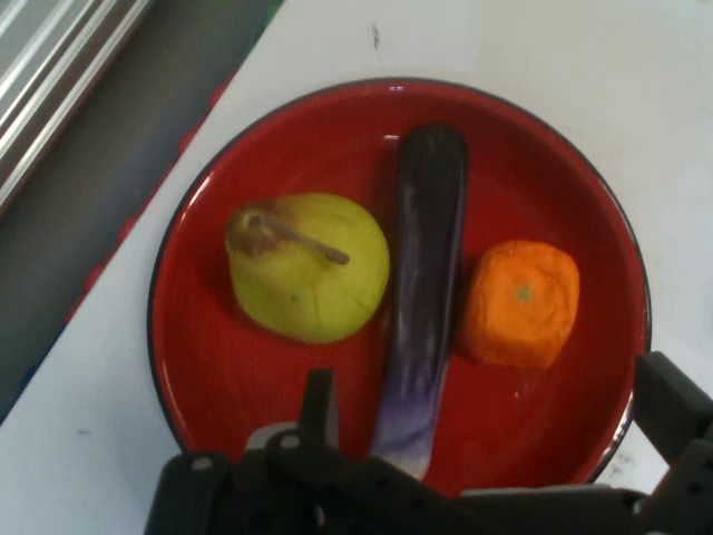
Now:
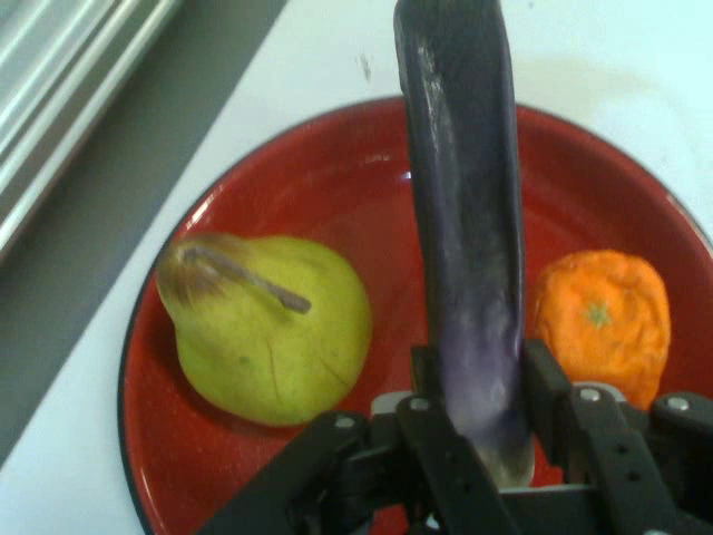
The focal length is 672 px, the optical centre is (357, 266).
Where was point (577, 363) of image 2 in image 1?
[501, 330]
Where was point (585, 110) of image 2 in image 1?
[559, 103]
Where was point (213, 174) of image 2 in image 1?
[233, 121]
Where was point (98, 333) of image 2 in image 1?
[130, 250]
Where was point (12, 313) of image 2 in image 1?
[51, 210]
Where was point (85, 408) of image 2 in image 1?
[118, 310]
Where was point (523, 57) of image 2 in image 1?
[515, 44]
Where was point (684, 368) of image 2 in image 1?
[590, 337]
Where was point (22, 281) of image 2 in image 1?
[60, 182]
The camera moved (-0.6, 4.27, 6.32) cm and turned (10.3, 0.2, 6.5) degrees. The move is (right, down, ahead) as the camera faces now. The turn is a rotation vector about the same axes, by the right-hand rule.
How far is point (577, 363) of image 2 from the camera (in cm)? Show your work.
In image 1: (501, 330)
Lens distortion: small
Without the rotation = (501, 330) rotated by (-10.3, -0.2, -6.5) degrees = (517, 438)
Disparity in y = 438 - 363 = 75 px
Pixels from centre = 438 - 266 = 172 px
Depth = (focal length * move down - pixels from centre * move ahead) / disparity = (672 * 4.27 - 172 * 6.32) / 75 = (2869.44 - 1087.04) / 75 = 1782.4 / 75 = 23.8 cm
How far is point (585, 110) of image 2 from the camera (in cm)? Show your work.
In image 1: (559, 103)
Lens distortion: small
Without the rotation = (559, 103) rotated by (-10.3, -0.2, -6.5) degrees = (538, 206)
Disparity in y = 206 - 110 = 96 px
Pixels from centre = 206 - 266 = -60 px
Depth = (focal length * move down - pixels from centre * move ahead) / disparity = (672 * 4.27 - (-60) * 6.32) / 96 = (2869.44 - (-379.2)) / 96 = 3248.64 / 96 = 33.8 cm
